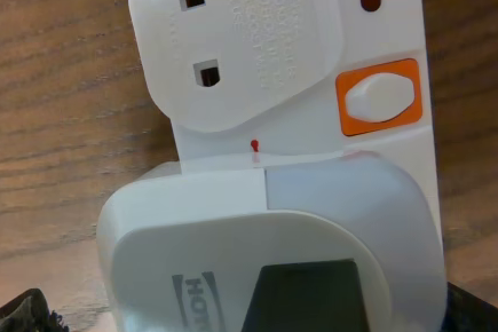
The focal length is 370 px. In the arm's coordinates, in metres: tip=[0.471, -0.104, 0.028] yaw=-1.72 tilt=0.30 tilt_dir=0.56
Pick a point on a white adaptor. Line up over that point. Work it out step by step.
White adaptor: at (283, 54)
Where the gripper would land: (201, 309)
Error right in the picture ≈ 0.017 m
Error up in the picture ≈ 0.063 m
Picture right, in the arm's axes = (cos(yaw), sin(yaw)) = (cos(-1.72), sin(-1.72)) = (-0.149, -0.989)
Picture up, in the arm's axes = (-sin(yaw), cos(yaw)) = (0.989, -0.149)
Move = error right × picture right + error up × picture up = 0.017 × (-0.149, -0.989) + 0.063 × (0.989, -0.149) = (0.060, -0.026) m
Goal = tip + move = (0.471, -0.104) + (0.060, -0.026) = (0.531, -0.130) m
Distance to move = √(0.060² + (-0.026)²) = 0.065 m
Lined up already (within 0.02 m)? 0.065 ≥ 0.02, so no
